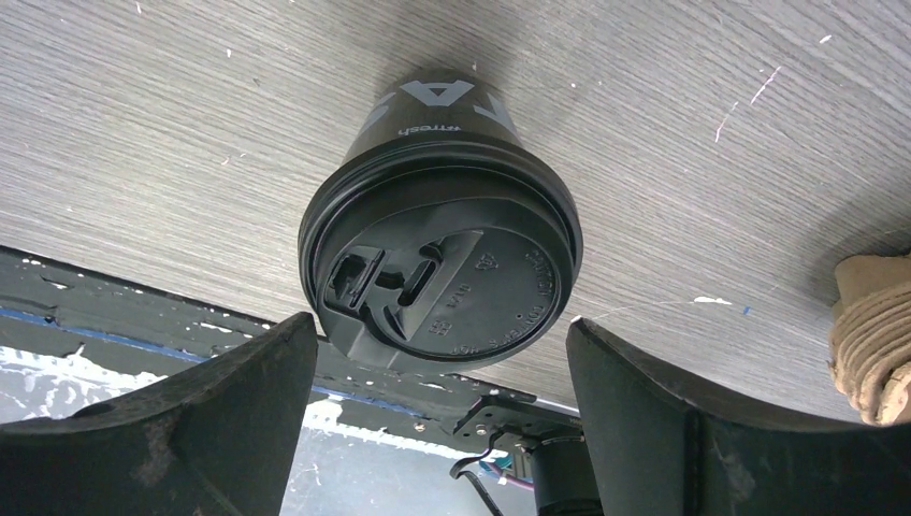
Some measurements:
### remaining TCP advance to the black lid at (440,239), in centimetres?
0.5 cm.

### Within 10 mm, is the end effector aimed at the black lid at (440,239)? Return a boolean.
False

